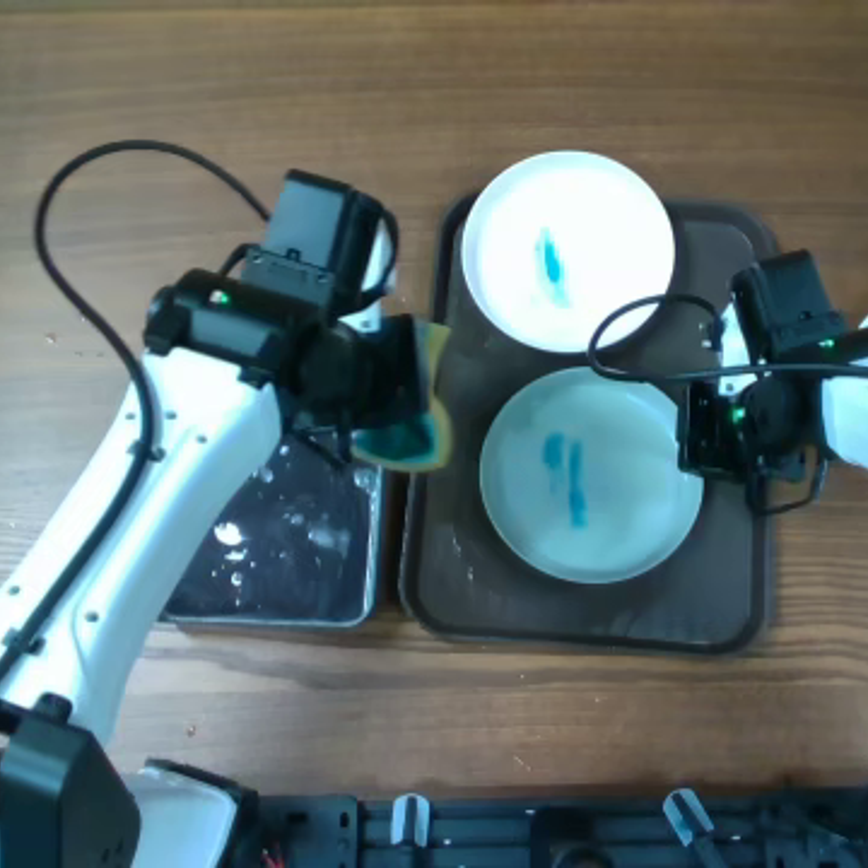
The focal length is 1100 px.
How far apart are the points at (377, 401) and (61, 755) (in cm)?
34.3
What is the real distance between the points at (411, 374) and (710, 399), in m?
0.250
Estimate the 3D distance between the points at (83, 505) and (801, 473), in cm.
54.8
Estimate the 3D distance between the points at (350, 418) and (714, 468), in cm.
28.1
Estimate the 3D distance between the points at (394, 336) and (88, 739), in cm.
35.6
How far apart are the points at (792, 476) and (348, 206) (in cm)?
41.1
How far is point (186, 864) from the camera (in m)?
0.640
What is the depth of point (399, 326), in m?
0.703
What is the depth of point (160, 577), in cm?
47.9
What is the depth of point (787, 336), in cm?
72.3
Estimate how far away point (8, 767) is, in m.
0.397
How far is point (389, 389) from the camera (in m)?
0.702
